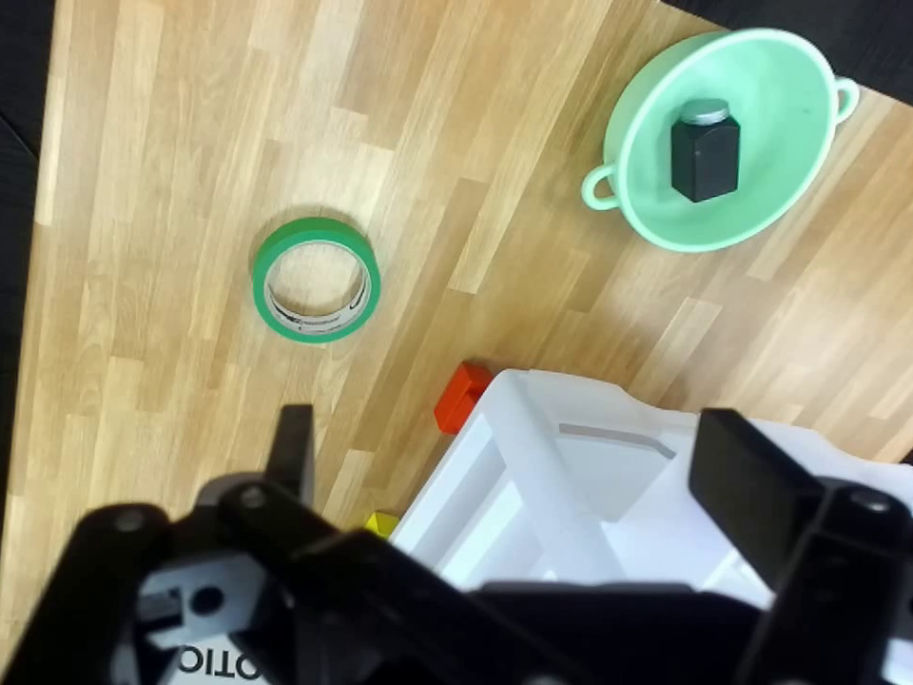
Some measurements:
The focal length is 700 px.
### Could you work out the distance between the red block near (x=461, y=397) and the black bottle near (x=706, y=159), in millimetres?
271 mm

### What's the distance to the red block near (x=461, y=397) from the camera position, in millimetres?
624 mm

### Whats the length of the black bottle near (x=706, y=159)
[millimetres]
73 mm

